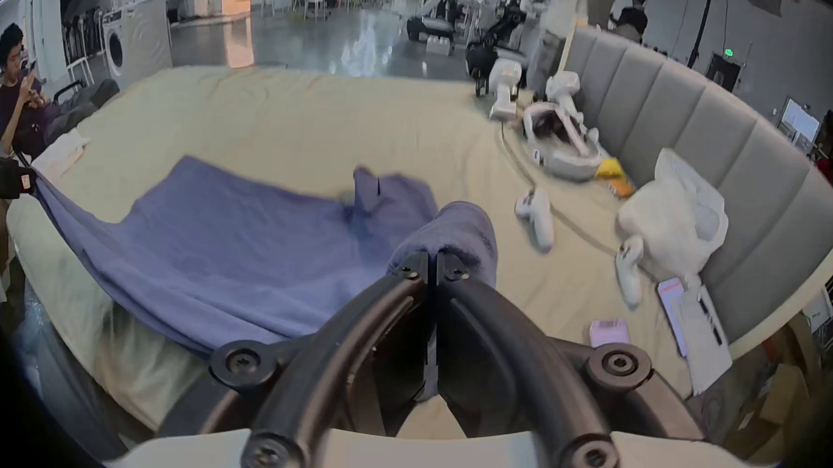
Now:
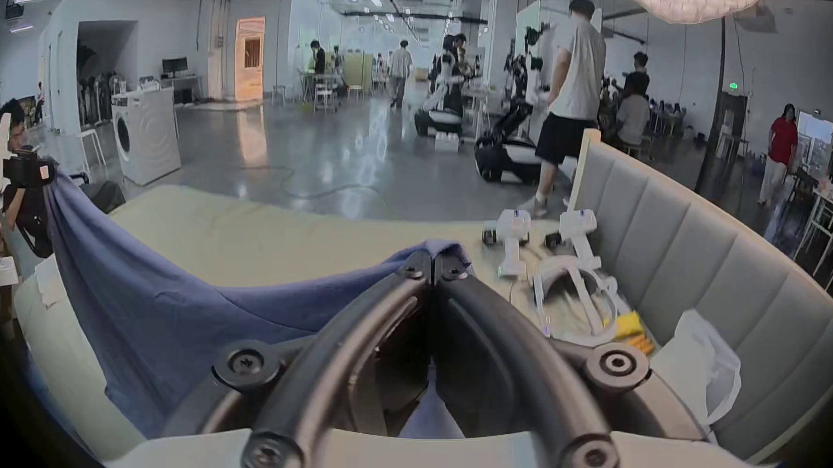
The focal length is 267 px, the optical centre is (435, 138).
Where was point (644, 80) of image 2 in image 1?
[641, 18]
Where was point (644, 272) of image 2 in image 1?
[624, 124]
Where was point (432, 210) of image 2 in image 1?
hidden
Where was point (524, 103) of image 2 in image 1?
[517, 11]
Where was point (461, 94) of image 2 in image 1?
[455, 3]
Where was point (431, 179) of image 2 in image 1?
[421, 77]
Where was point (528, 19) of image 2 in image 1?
out of view
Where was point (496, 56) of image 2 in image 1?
out of view
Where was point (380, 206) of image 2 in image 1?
hidden
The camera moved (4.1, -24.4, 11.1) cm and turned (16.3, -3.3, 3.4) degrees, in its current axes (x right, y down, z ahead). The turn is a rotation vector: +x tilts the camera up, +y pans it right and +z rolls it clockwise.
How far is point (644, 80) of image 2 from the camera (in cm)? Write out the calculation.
Same point in image 1: (641, 18)
Lens distortion: too large to triangulate
Depth ≈ 284.8 cm
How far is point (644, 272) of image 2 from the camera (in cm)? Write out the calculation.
Same point in image 1: (624, 124)
Lens distortion: too large to triangulate
Depth ≈ 51.4 cm
